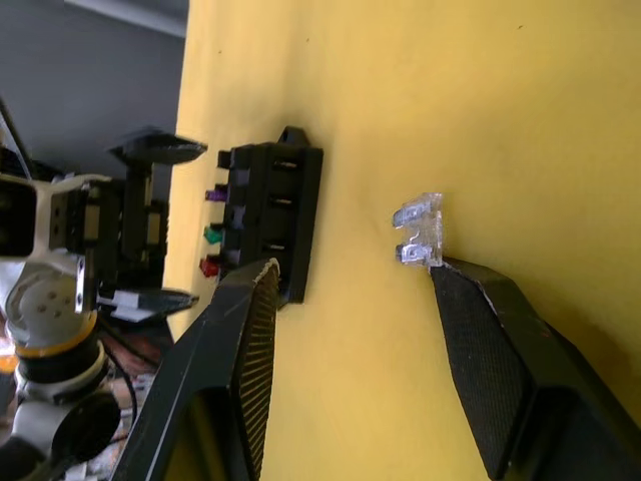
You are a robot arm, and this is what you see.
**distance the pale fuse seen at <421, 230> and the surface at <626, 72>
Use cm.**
5.0

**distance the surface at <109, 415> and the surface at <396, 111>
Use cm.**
37.5

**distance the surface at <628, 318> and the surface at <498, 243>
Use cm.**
2.7

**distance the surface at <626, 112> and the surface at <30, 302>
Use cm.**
36.8

